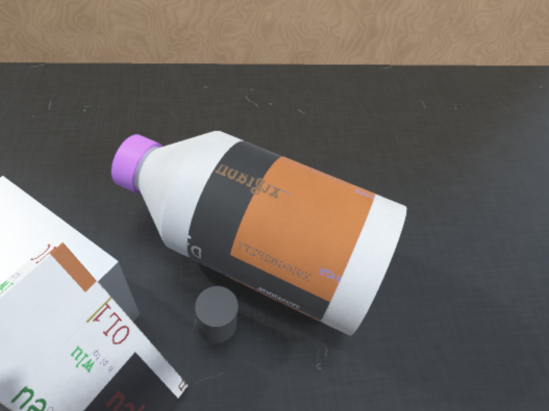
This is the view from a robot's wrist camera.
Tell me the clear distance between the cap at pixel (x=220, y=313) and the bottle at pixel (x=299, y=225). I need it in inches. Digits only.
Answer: 0.2
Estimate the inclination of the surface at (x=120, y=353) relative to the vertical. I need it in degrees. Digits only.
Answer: 33
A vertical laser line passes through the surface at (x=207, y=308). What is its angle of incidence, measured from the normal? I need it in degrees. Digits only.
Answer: 0
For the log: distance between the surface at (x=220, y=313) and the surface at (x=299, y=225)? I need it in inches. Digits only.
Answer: 2.3
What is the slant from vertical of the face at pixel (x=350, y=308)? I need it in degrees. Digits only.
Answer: 22
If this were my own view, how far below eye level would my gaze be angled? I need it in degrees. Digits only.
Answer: 54
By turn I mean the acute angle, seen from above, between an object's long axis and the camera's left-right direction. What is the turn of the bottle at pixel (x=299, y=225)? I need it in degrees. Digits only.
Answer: 25
